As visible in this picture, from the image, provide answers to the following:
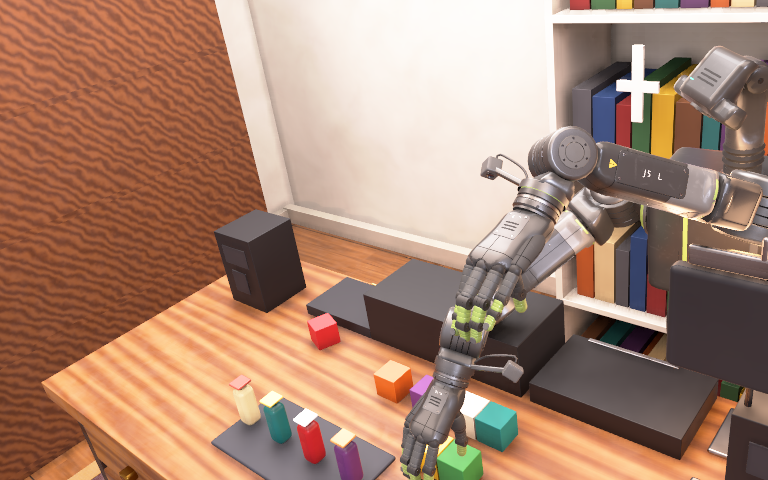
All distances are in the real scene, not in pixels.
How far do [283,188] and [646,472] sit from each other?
3308 millimetres

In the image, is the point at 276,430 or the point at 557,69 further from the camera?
the point at 557,69

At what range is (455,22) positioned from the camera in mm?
2937

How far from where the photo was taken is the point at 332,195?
4.03m

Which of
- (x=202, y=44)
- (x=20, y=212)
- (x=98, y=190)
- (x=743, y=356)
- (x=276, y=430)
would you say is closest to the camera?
(x=743, y=356)

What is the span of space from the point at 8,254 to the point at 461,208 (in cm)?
198.4

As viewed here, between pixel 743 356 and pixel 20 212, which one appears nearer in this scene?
pixel 743 356

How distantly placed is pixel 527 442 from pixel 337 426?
0.38 meters

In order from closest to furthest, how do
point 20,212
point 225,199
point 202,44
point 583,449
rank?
point 583,449 < point 20,212 < point 202,44 < point 225,199

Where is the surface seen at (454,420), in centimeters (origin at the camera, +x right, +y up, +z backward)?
(11.1, -28.4, -107.4)

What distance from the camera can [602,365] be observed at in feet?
4.54

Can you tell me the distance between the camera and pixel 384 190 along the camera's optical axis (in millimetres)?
3709

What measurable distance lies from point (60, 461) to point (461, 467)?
2.02m

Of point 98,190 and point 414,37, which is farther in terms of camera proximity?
point 414,37

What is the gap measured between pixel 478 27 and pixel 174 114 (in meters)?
1.30

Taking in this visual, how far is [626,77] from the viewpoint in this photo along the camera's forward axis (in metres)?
2.00

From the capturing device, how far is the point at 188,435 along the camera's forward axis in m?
1.46

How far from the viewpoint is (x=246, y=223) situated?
186.0 cm

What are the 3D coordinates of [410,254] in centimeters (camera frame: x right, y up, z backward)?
(14.1, -7.7, -362.8)

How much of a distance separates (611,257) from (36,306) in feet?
6.50

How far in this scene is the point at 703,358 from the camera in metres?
0.96

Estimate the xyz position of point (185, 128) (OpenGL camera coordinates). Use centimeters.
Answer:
(-80.1, 45.0, -275.6)

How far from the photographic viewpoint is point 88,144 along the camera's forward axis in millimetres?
2473
